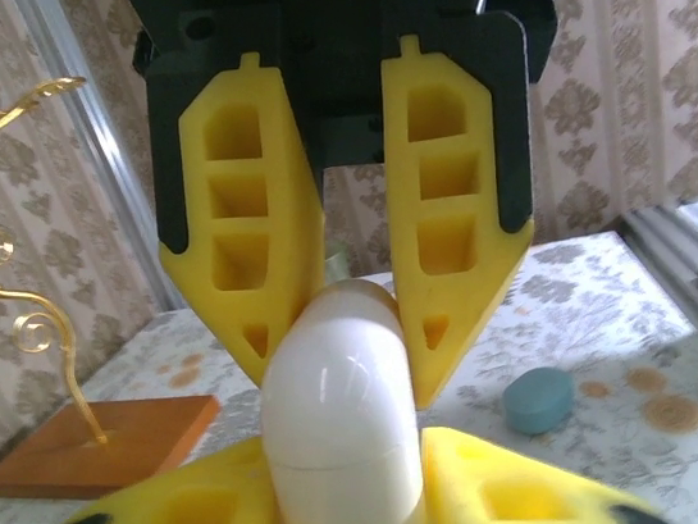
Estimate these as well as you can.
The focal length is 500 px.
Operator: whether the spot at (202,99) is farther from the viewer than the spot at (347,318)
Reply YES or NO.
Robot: YES
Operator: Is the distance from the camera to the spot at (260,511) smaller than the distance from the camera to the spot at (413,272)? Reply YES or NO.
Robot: YES
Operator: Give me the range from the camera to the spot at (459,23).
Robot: 9.1 centimetres
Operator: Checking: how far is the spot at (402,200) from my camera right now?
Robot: 9.0 centimetres
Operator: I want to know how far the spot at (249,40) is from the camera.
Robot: 9.8 centimetres
